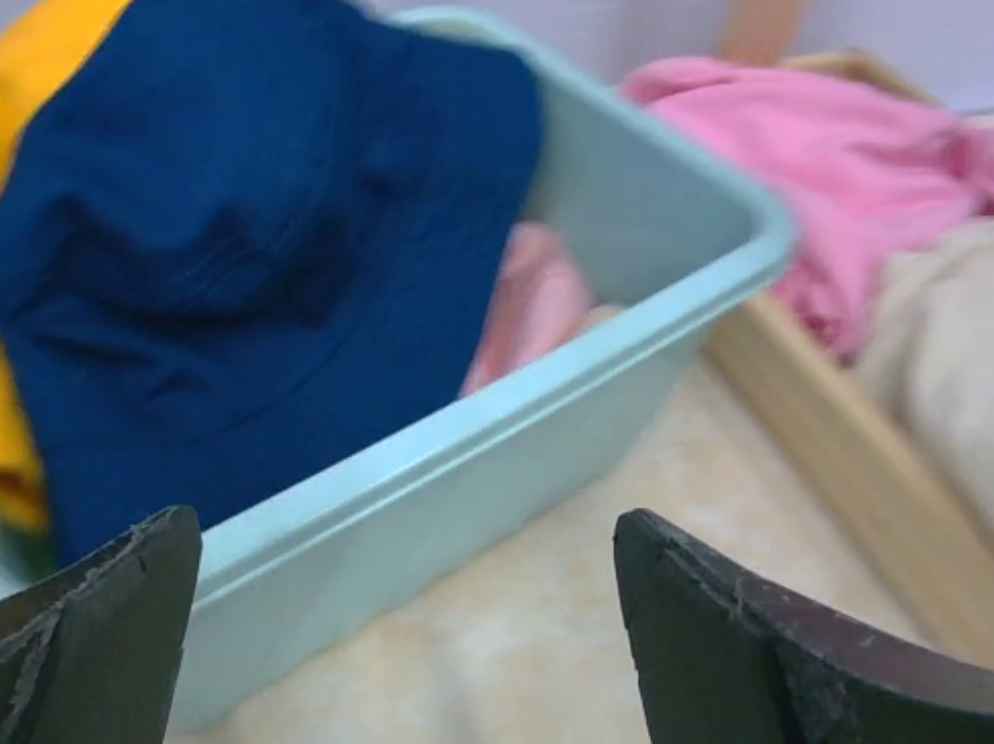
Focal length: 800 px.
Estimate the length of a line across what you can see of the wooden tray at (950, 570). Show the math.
Actual span ≈ 4.9 cm
Edge pixels: (844, 528), (929, 462)
Span in the image = sqrt((929 - 844)^2 + (528 - 462)^2) = 108 px
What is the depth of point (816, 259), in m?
0.395
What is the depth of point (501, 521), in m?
0.338
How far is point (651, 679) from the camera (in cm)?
12.8
